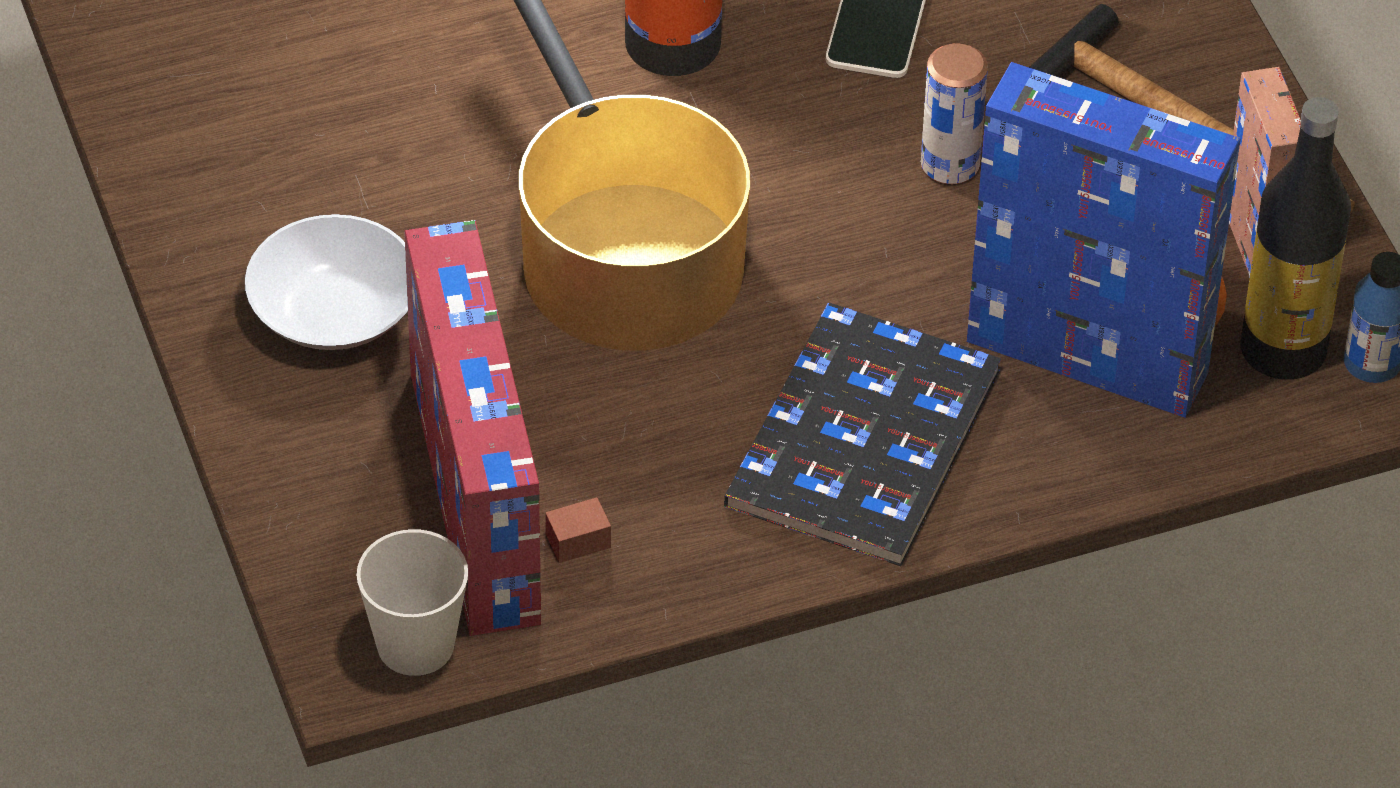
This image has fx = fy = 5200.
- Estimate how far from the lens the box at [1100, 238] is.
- ~4.36 m
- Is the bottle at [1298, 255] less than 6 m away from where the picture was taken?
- yep
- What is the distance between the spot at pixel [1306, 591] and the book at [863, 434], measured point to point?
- ~1.01 m
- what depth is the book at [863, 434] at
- ~4.44 m
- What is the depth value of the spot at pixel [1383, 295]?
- ~4.43 m
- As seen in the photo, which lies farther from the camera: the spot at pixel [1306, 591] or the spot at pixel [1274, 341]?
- the spot at pixel [1306, 591]
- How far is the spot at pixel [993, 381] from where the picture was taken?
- ~4.50 m
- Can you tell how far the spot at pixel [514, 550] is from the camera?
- ~4.24 m
